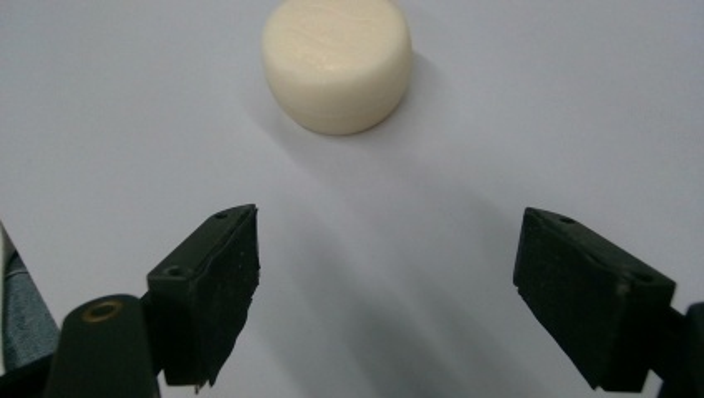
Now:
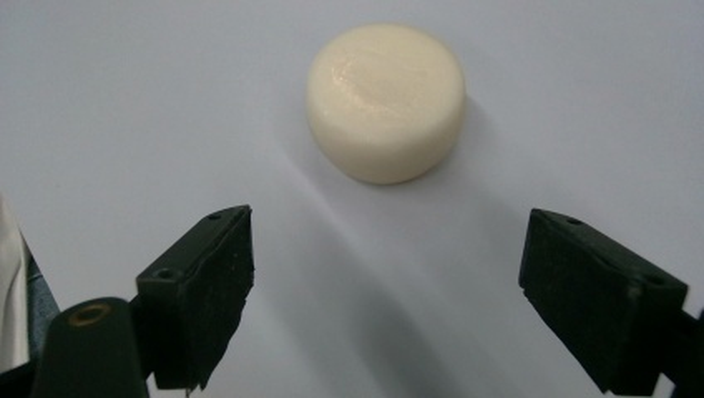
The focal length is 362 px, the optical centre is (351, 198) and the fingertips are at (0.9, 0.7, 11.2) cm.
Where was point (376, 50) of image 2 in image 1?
[324, 7]
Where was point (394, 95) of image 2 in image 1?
[341, 41]
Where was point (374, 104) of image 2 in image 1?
[323, 51]
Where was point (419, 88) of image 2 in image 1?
[364, 34]
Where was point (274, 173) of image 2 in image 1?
[240, 136]
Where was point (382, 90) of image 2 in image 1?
[330, 38]
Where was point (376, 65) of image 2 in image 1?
[324, 19]
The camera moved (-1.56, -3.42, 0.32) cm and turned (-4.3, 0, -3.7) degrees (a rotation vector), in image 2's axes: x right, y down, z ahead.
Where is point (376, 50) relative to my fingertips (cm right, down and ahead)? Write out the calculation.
Match in image 1: (324, 7)
Lens distortion: small
With the camera's turn undone = (324, 7) rotated by (4.3, 0, 3.7) degrees = (337, -31)
Disparity in y = -31 - 50 = -81 px
Pixels from centre = -31 - 198 = -229 px
Depth = (focal length × move down - pixels from centre × move ahead) / disparity = (362 × (-3.42) - (-229) × 0.32) / (-81) = (-1238.04 - (-73.28)) / (-81) = -1164.76 / (-81) = 14.4 cm
Right of the camera = (x - centre x) × depth / focal length = (376 - 351) × 14.4 / 362 = 1.0 cm
Down from the camera = (y - centre y) × depth / focal length = (50 - 198) × 14.4 / 362 = -5.9 cm
From the fingertips = (right, down, depth) - fingertips = (1.0, -5.9, 14.4) - (0.9, 0.7, 11.2) = (0.1, -6.6, 3.2) cm
Between the fingers? no
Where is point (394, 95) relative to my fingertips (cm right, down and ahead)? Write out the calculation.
Match in image 1: (341, 41)
Lens distortion: small
With the camera's turn undone = (341, 41) rotated by (4.3, 0, 3.7) degrees = (352, 7)
Disparity in y = 7 - 95 = -88 px
Pixels from centre = 7 - 198 = -191 px
Depth = (focal length × move down - pixels from centre × move ahead) / disparity = (362 × (-3.42) - (-191) × 0.32) / (-88) = (-1238.04 - (-61.12)) / (-88) = -1176.92 / (-88) = 13.4 cm
Right of the camera = (x - centre x) × depth / focal length = (394 - 351) × 13.4 / 362 = 1.6 cm
Down from the camera = (y - centre y) × depth / focal length = (95 - 198) × 13.4 / 362 = -3.8 cm
From the fingertips = (right, down, depth) - fingertips = (1.6, -3.8, 13.4) - (0.9, 0.7, 11.2) = (0.7, -4.5, 2.2) cm
Between the fingers? no
